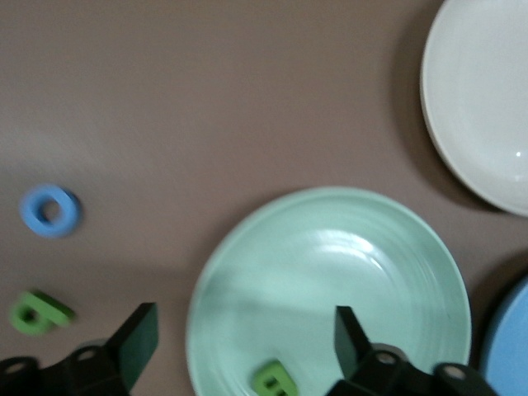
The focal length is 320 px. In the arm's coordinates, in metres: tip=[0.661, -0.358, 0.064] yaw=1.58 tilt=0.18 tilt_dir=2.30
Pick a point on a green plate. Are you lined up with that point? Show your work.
Green plate: at (330, 272)
Going straight down, the gripper lands at: (240, 294)
Offset right in the picture ≈ 0.064 m
Offset up in the picture ≈ 0.012 m
Picture right, in the arm's axes = (cos(yaw), sin(yaw)) = (cos(1.58), sin(1.58)) = (-0.009, 1.000)
Picture up, in the arm's axes = (-sin(yaw), cos(yaw)) = (-1.000, -0.009)
Move = offset right * picture right + offset up * picture up = 0.064 * (-0.009, 1.000) + 0.012 * (-1.000, -0.009) = (-0.013, 0.064) m
Goal = tip + move = (0.661, -0.358) + (-0.013, 0.064) = (0.648, -0.294) m
Distance to move = sqrt((-0.013)^2 + 0.064^2) = 0.065 m
Lined up (within 0.02 m)? 0.065 >= 0.02, so no
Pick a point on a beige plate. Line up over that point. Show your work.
Beige plate: at (487, 98)
Going straight down, the gripper lands at: (240, 294)
Offset right in the picture ≈ 0.195 m
Offset up in the picture ≈ 0.142 m
Picture right, in the arm's axes = (cos(yaw), sin(yaw)) = (cos(1.58), sin(1.58)) = (-0.009, 1.000)
Picture up, in the arm's axes = (-sin(yaw), cos(yaw)) = (-1.000, -0.009)
Move = offset right * picture right + offset up * picture up = 0.195 * (-0.009, 1.000) + 0.142 * (-1.000, -0.009) = (-0.144, 0.194) m
Goal = tip + move = (0.661, -0.358) + (-0.144, 0.194) = (0.517, -0.164) m
Distance to move = sqrt((-0.144)^2 + 0.194^2) = 0.242 m
Lined up before moving (within 0.02 m)? 0.242 >= 0.02, so no
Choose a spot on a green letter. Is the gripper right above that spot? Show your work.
Green letter: at (37, 311)
Going straight down, the gripper lands at: (240, 294)
Offset right in the picture ≈ -0.131 m
Offset up in the picture ≈ -0.005 m
Picture right, in the arm's axes = (cos(yaw), sin(yaw)) = (cos(1.58), sin(1.58)) = (-0.009, 1.000)
Picture up, in the arm's axes = (-sin(yaw), cos(yaw)) = (-1.000, -0.009)
Move = offset right * picture right + offset up * picture up = -0.131 * (-0.009, 1.000) + (-0.005) * (-1.000, -0.009) = (0.006, -0.131) m
Goal = tip + move = (0.661, -0.358) + (0.006, -0.131) = (0.667, -0.489) m
Distance to move = sqrt(0.006^2 + (-0.131)^2) = 0.131 m
Lined up (within 0.02 m)? 0.131 >= 0.02, so no
